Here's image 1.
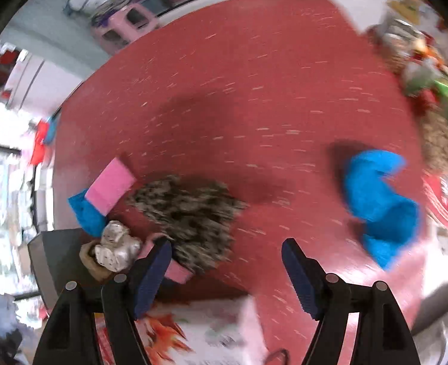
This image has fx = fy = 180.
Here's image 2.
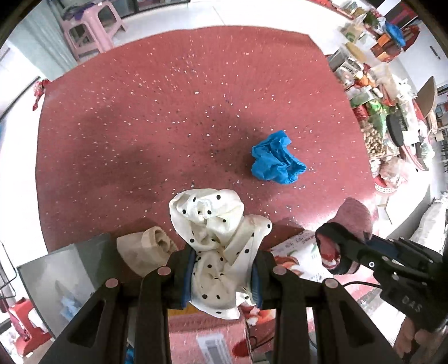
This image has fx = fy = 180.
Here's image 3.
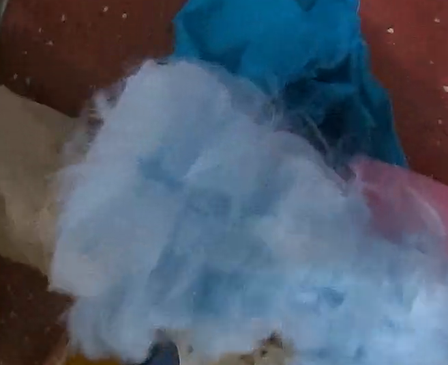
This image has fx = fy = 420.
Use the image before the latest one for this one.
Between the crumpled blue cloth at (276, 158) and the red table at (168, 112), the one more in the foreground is the crumpled blue cloth.
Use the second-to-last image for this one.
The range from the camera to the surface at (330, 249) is 129 mm.
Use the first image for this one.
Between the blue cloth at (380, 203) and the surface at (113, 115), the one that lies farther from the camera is the surface at (113, 115).
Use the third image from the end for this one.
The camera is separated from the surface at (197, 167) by 210 mm.
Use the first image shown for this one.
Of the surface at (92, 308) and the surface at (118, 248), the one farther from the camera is the surface at (118, 248).
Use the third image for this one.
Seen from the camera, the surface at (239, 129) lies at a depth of 99 mm.
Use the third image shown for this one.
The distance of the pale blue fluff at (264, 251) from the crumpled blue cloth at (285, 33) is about 67 mm.
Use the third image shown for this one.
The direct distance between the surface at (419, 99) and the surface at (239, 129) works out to 74 mm.
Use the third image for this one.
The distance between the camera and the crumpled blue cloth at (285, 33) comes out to 121 mm.
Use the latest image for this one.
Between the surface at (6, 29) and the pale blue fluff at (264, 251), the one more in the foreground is the pale blue fluff at (264, 251).
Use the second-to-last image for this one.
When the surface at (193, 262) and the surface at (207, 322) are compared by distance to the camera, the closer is the surface at (193, 262).
